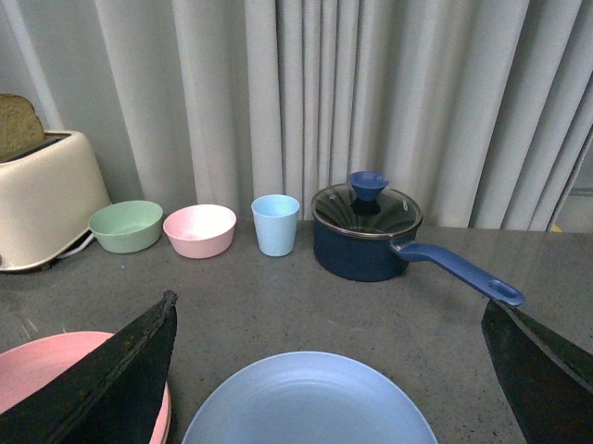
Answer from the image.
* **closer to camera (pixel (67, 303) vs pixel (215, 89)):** pixel (67, 303)
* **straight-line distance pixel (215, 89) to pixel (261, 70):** 3 inches
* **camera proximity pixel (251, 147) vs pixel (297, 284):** pixel (297, 284)
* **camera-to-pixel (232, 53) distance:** 23 inches
